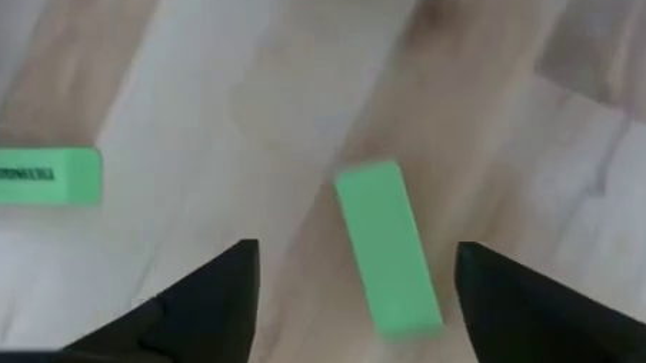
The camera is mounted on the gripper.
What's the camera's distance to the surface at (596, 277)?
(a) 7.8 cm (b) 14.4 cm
(b)
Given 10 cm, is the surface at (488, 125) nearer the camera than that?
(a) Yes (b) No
(b)
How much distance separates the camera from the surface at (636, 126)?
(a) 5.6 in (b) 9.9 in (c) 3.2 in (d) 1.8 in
(a)
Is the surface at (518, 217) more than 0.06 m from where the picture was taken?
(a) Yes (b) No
(a)
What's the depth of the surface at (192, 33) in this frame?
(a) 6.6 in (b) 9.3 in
(a)
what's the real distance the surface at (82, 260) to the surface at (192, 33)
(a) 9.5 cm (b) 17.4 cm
(a)
